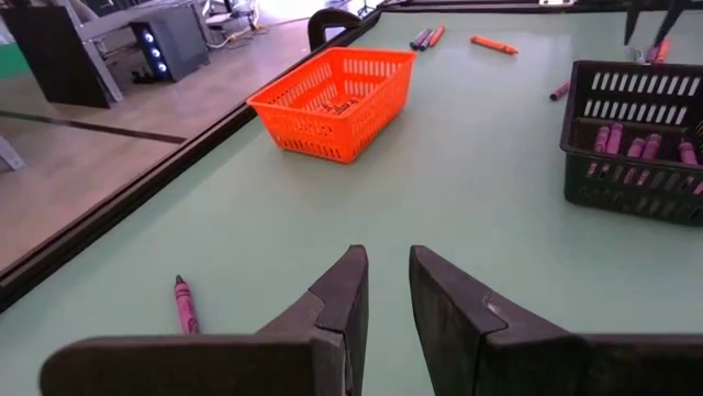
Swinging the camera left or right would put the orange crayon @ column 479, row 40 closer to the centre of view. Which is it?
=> right
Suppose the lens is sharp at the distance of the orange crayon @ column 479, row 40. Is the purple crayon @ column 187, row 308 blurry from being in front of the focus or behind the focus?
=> in front of the focus
